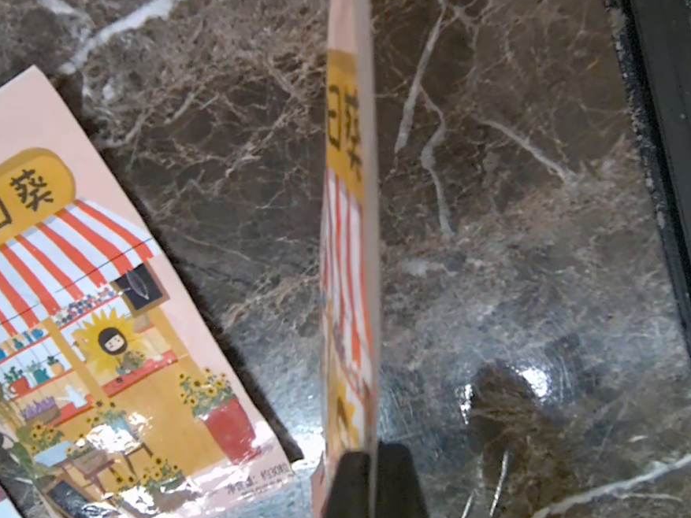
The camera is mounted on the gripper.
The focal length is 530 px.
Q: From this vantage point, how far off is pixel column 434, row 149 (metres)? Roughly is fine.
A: Roughly 0.17 meters.
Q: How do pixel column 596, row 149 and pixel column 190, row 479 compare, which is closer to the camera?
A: Pixel column 596, row 149 is the nearer one.
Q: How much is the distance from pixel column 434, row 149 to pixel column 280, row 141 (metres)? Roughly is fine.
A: About 0.05 meters apart.
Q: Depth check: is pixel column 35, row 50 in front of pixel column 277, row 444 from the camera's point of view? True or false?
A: True.
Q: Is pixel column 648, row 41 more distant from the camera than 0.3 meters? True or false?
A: False.
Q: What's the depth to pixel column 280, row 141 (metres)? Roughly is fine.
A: Somewhere near 0.18 meters.
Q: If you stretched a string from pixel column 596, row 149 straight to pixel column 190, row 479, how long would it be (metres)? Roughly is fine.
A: About 0.20 meters apart.
